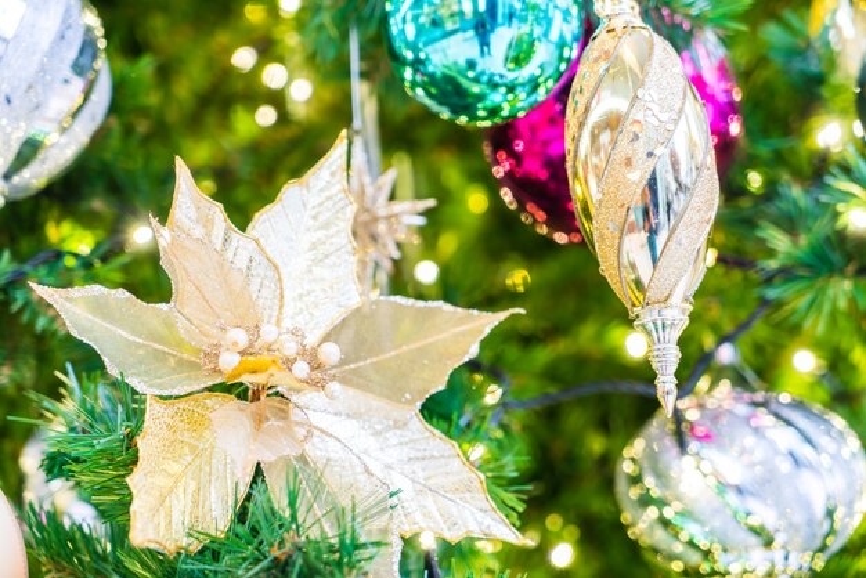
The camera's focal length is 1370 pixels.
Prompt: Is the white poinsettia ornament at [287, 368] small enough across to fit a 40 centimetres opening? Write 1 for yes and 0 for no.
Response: 1

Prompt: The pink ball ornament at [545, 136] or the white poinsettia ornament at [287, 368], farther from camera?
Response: The pink ball ornament

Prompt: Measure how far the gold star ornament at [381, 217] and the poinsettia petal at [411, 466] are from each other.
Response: 16.1 centimetres

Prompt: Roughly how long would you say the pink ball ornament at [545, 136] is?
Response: 10.8 centimetres

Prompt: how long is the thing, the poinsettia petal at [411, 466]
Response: 9.7 centimetres

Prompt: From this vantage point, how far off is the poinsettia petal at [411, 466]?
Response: 50.5 centimetres

